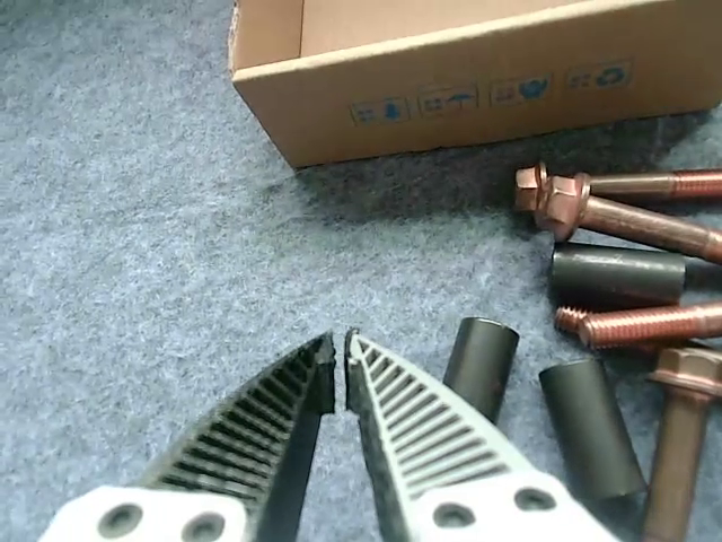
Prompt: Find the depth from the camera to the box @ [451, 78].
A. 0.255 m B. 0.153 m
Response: B

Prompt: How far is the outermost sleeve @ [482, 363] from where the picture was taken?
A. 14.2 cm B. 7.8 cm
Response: A

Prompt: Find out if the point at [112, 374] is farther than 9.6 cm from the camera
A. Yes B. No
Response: A

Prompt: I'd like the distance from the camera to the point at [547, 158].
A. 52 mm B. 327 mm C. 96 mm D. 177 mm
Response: D

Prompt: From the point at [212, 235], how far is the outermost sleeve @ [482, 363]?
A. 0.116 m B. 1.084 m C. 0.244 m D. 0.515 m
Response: A

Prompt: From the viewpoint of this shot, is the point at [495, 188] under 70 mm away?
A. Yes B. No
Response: B

